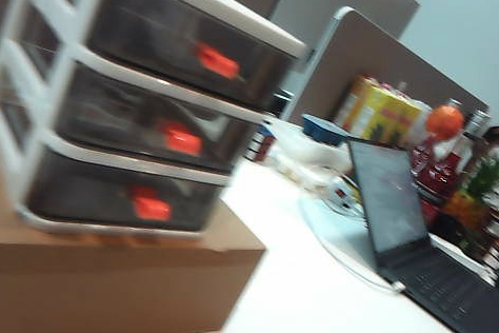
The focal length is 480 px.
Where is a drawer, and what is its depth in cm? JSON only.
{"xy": [71, 191], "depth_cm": 28.3}
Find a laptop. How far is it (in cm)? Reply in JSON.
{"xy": [438, 283], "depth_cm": 79.5}
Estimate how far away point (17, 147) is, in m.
0.314
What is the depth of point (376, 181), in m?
0.798
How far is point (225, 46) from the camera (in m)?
0.296
